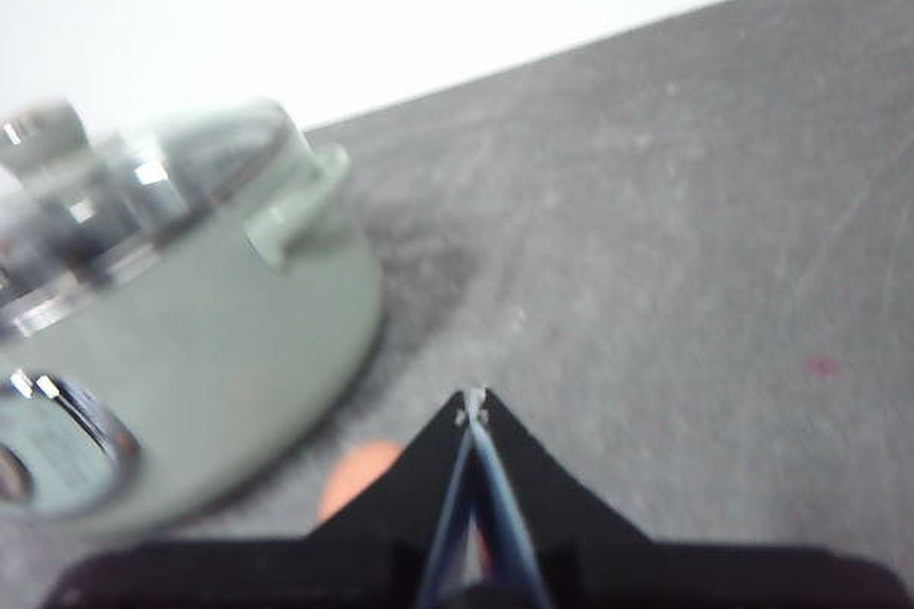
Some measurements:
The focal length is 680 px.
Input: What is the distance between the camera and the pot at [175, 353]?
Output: 300 mm
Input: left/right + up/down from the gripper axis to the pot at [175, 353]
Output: 130 mm left; 68 mm down
